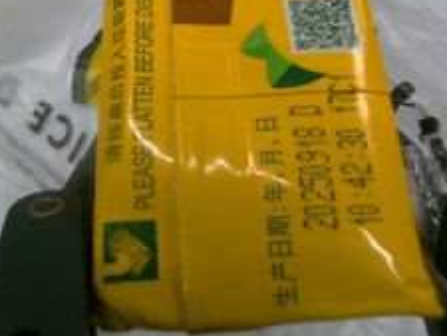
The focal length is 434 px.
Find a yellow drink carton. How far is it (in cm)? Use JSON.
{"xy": [253, 127], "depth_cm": 6.9}
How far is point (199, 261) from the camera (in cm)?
6.4
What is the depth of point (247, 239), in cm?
6.4
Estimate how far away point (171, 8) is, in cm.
7.6
